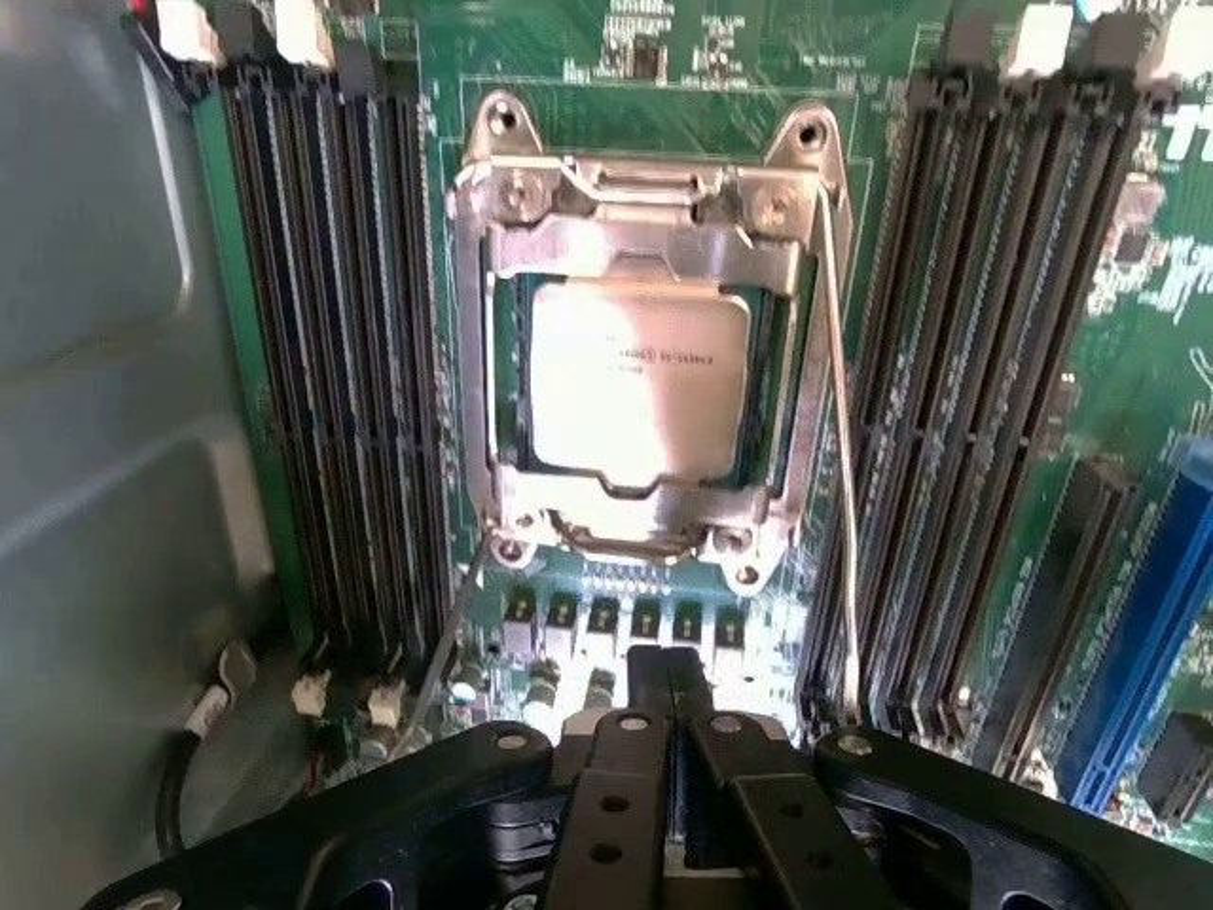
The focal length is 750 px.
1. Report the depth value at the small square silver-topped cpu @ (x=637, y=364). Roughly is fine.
15 cm
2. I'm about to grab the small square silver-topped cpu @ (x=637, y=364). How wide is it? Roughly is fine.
4 cm
